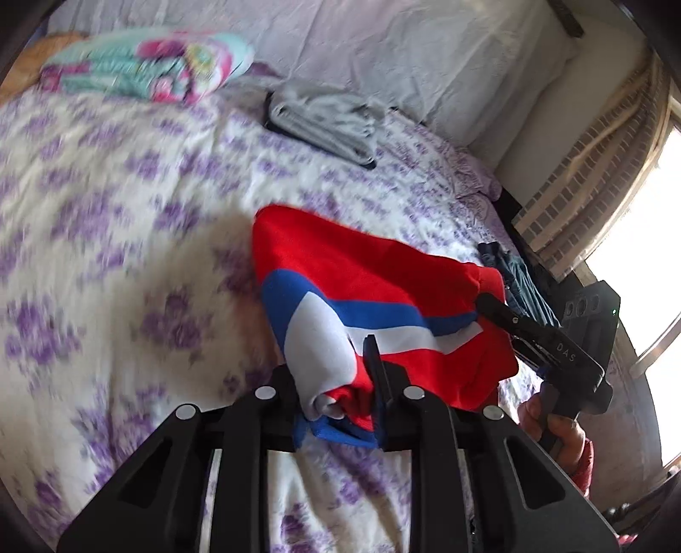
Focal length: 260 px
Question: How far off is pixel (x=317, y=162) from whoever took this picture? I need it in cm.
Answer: 40.3

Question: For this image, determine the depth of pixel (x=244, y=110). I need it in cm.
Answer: 41.3

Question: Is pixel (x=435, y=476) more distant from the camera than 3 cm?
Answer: Yes.

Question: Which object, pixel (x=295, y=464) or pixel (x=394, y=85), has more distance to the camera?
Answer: pixel (x=394, y=85)

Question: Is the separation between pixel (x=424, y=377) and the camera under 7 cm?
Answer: No.

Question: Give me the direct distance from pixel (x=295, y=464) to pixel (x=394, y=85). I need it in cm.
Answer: 88.7

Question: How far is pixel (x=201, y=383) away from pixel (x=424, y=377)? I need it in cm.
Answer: 14.3

